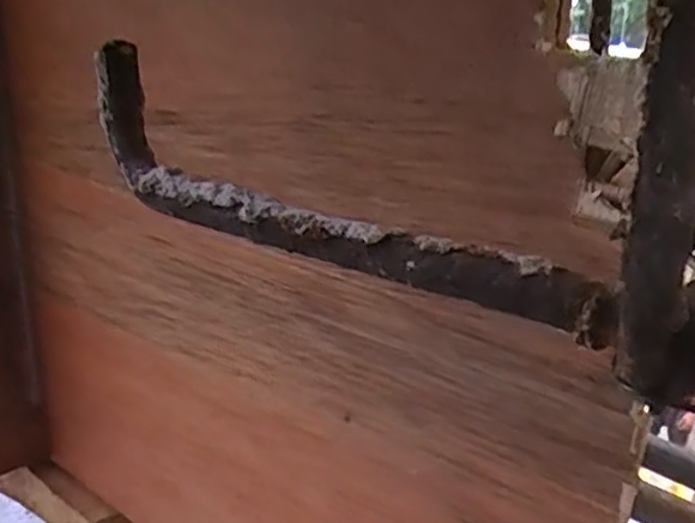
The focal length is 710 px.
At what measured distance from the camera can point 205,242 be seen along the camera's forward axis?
10.39 inches

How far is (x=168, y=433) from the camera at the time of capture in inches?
12.25

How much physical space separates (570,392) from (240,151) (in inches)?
5.25

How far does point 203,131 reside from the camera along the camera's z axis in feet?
0.830

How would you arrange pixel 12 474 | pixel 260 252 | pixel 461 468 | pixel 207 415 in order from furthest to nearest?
pixel 12 474
pixel 207 415
pixel 260 252
pixel 461 468

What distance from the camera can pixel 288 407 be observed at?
25.7 cm

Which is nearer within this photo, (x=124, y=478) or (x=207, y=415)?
(x=207, y=415)

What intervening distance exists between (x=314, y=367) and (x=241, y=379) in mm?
39

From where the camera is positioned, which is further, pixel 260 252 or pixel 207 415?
pixel 207 415

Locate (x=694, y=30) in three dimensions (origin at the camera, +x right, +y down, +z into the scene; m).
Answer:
(0.039, -0.026, 0.081)

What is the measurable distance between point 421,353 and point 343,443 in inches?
2.03

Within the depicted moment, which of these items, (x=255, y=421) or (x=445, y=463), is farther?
(x=255, y=421)

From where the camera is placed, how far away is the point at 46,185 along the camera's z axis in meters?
0.320

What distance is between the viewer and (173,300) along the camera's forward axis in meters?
0.290

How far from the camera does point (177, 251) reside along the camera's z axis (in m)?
0.276

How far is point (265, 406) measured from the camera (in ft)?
0.869

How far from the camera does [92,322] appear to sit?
1.103 ft

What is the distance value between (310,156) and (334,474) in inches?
4.40

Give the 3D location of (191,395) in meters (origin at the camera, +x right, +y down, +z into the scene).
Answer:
(-0.064, 0.055, 0.291)

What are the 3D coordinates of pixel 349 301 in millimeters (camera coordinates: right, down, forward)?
(1, 13, 230)

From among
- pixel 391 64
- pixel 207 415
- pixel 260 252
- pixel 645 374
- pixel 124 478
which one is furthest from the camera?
pixel 124 478

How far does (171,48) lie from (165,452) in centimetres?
17.6

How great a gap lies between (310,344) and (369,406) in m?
0.029
